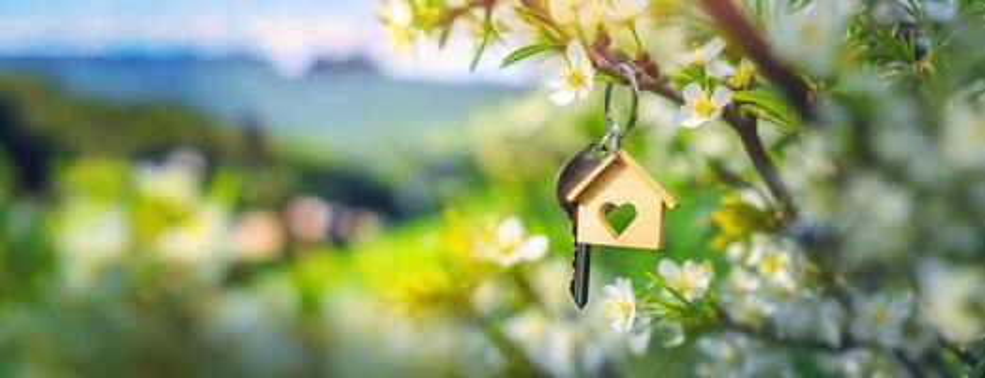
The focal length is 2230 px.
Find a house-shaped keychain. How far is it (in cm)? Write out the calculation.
Location: (621, 197)
Edge pixels: (577, 184), (662, 225)
Size in pixels = sqrt((662 - 577)**2 + (225 - 184)**2) = 94 px
True size ~ 3.4 cm
Depth = focal length * true size / size in pixels = 2230 * 3.4 / 94 = 80.7 cm
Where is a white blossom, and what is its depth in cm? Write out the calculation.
Location: (513, 244)
Edge pixels: (479, 246), (547, 242)
Size in pixels = sqrt((547 - 479)**2 + (246 - 242)**2) = 68 px
True size ~ 2.8 cm
Depth = focal length * true size / size in pixels = 2230 * 2.8 / 68 = 91.8 cm
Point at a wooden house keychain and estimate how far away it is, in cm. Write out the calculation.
Location: (609, 195)
Edge pixels: (583, 307), (626, 65)
Size in pixels = sqrt((626 - 583)**2 + (307 - 65)**2) = 246 px
True size ~ 8.7 cm
Depth = focal length * true size / size in pixels = 2230 * 8.7 / 246 = 78.9 cm
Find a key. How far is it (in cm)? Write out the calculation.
Location: (571, 210)
Edge pixels: (575, 154), (579, 307)
Size in pixels = sqrt((579 - 575)**2 + (307 - 154)**2) = 153 px
True size ~ 5.5 cm
Depth = focal length * true size / size in pixels = 2230 * 5.5 / 153 = 80.2 cm
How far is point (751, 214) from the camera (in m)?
0.901
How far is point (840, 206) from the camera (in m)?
0.949
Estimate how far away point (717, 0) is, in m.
0.775
